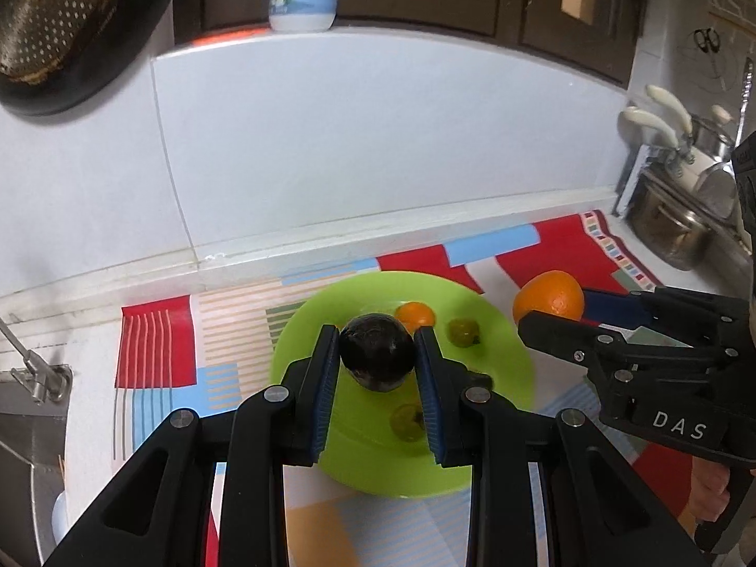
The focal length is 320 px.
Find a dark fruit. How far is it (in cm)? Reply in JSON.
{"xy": [376, 352], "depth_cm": 10.3}
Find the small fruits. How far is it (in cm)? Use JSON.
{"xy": [416, 314], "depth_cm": 27.4}
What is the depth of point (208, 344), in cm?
26.1
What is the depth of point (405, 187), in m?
0.33
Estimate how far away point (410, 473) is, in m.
0.18
